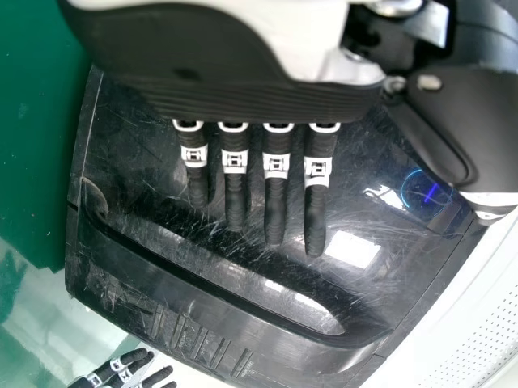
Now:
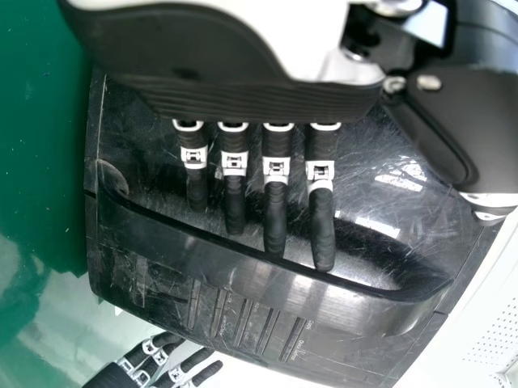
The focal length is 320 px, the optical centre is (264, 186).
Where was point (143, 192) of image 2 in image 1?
[121, 214]
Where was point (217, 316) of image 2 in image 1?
[178, 330]
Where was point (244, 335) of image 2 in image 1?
[201, 350]
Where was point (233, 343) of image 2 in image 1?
[190, 355]
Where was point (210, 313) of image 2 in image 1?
[171, 327]
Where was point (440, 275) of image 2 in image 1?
[381, 324]
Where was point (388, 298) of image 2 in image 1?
[324, 343]
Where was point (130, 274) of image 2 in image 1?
[103, 282]
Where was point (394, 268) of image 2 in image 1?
[339, 313]
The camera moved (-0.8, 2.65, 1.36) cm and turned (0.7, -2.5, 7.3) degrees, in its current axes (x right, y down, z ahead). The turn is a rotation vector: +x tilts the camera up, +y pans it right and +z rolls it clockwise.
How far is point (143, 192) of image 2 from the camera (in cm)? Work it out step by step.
In image 1: (121, 214)
Lens distortion: too large to triangulate
Depth ≈ 16.9 cm
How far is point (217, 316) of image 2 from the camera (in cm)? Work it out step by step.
In image 1: (178, 330)
Lens distortion: too large to triangulate
Depth ≈ 18.7 cm
